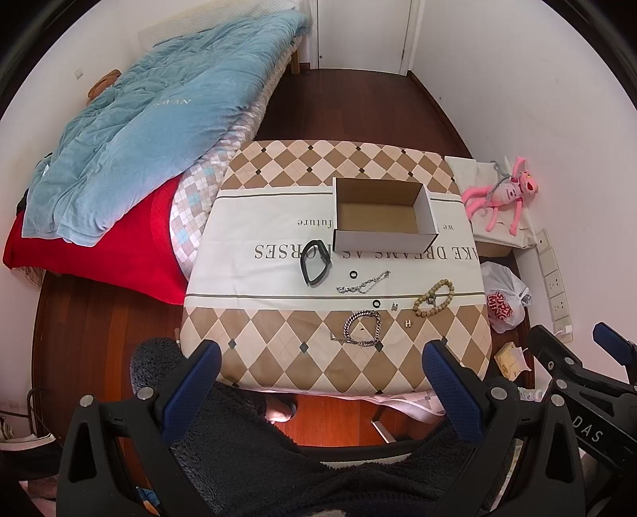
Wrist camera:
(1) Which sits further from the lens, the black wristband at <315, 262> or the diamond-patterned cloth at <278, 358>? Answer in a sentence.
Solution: The black wristband sits farther back.
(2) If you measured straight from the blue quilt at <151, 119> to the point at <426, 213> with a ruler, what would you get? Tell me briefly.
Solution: About 643 millimetres apart.
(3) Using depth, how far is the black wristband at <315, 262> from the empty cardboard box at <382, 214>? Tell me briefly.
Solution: ~170 millimetres
